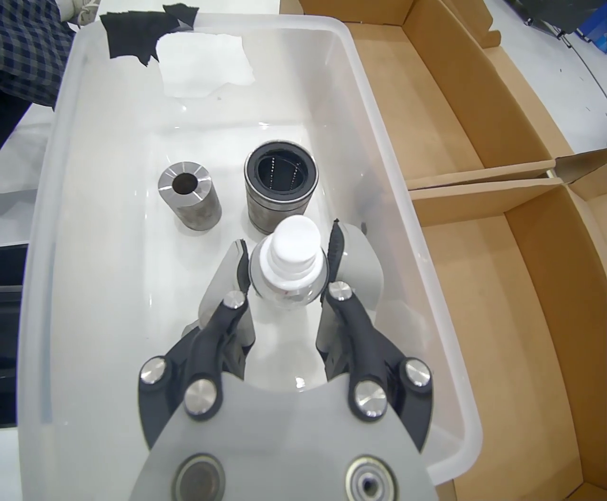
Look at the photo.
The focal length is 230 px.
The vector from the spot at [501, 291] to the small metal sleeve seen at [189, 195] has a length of 12 in.
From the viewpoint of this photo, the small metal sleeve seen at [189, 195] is 6 in away.
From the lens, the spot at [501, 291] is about 9 in away.
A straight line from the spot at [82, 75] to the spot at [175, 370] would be 8 in long.
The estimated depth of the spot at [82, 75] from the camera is 6 in.
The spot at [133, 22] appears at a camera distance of 6 in.
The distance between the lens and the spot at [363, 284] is 4 in.
